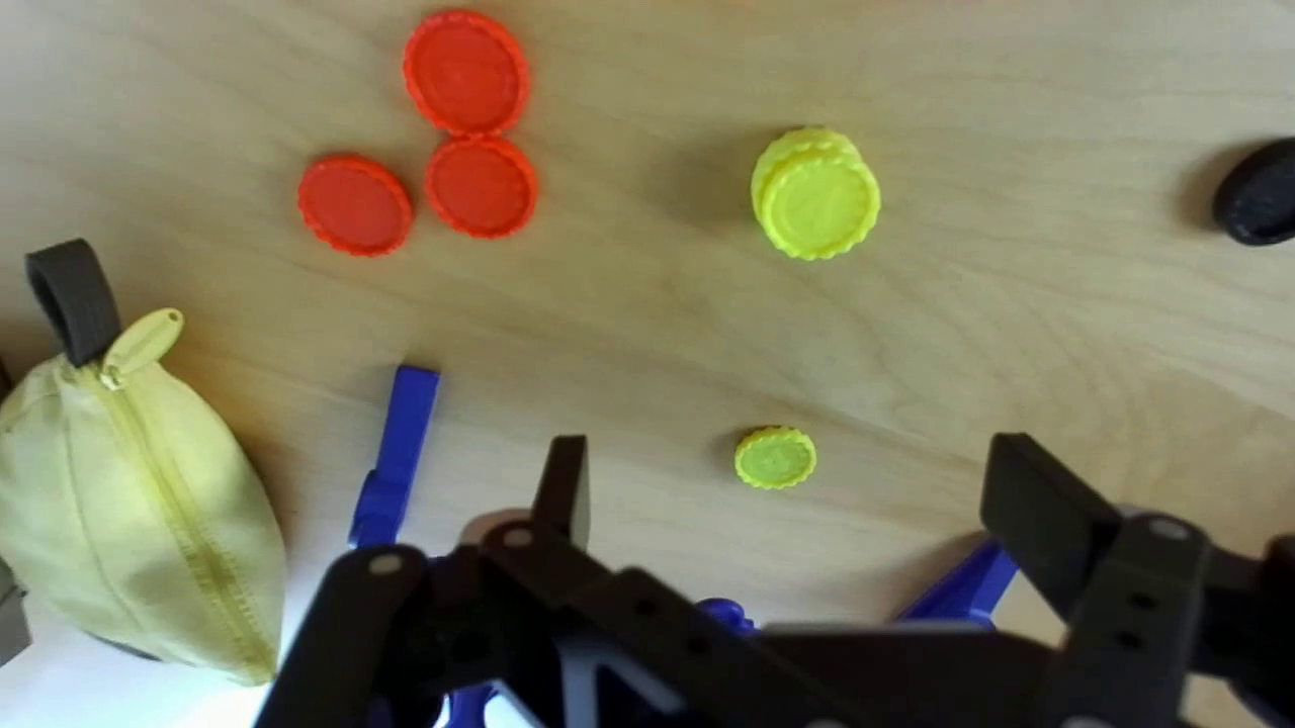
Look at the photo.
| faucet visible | no |
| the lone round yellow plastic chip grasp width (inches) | 1.3 |
